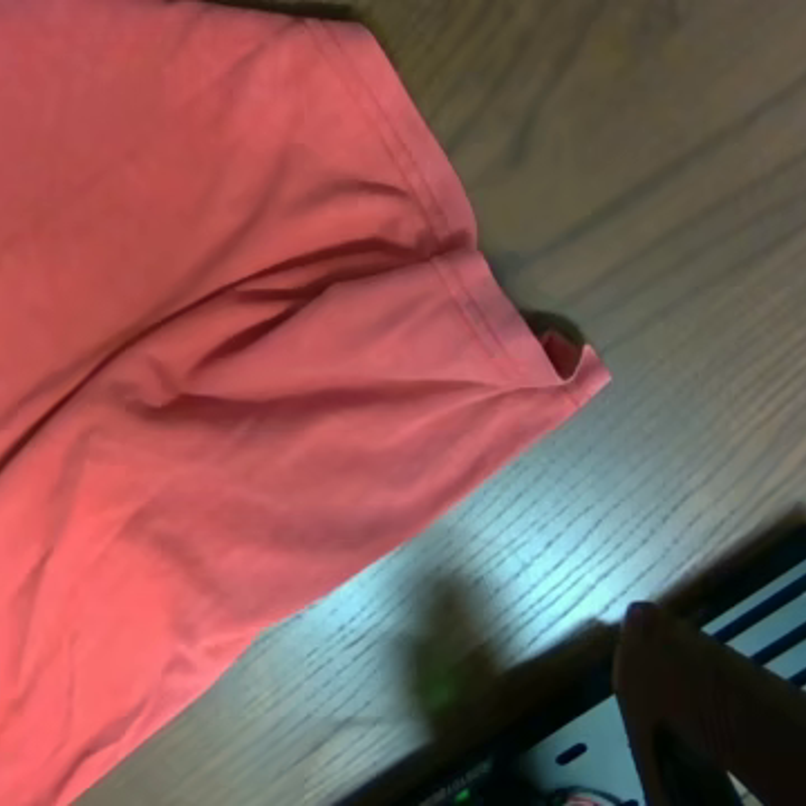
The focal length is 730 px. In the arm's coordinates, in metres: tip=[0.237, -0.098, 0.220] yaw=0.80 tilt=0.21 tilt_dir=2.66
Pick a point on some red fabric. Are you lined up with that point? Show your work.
Red fabric: pixel (68, 354)
Where the gripper would land: (332, 362)
Error right in the image: about -0.120 m
Error up in the image: about 0.000 m
Image right, in the arm's axes = (cos(yaw), sin(yaw)) = (cos(0.80), sin(0.80)) = (0.697, 0.717)
Image up, in the arm's axes = (-sin(yaw), cos(yaw)) = (-0.717, 0.697)
Move = error right * image right + error up * image up = -0.120 * (0.697, 0.717) + 0.000 * (-0.717, 0.697) = (-0.084, -0.086) m
Target = tip + move = (0.237, -0.098) + (-0.084, -0.086) = (0.153, -0.184) m
Distance to move = sqrt((-0.084)^2 + (-0.086)^2) = 0.120 m
Lined up (within 0.02 m)? 0.120 >= 0.02, so no
